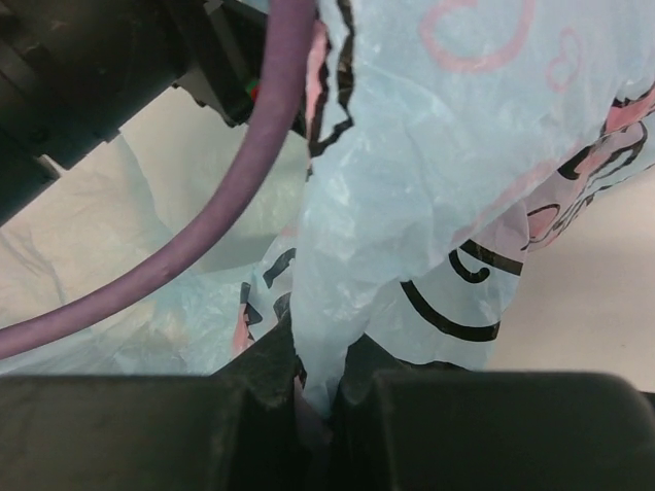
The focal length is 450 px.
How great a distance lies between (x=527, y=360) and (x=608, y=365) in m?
0.042

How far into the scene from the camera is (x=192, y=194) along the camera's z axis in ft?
1.000

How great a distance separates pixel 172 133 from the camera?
0.987ft

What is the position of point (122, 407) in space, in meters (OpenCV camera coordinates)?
(-0.015, 0.011, 0.031)

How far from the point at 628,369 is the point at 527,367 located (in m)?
0.052

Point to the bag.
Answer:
[409, 153]

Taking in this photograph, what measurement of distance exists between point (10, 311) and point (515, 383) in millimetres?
405

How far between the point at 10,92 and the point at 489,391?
0.463 feet

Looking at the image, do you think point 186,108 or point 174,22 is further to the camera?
point 186,108

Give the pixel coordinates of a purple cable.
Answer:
[203,236]

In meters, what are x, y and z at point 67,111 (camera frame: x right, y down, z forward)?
(-0.077, -0.040, 0.131)

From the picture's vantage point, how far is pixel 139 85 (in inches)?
5.66

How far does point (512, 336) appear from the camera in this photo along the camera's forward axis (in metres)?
0.260

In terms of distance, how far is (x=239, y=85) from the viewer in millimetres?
161

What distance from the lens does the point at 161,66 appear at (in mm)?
146

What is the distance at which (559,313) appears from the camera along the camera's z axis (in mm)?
252

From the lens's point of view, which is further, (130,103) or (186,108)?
(186,108)

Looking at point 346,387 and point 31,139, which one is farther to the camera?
point 31,139

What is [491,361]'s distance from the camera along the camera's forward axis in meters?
0.263
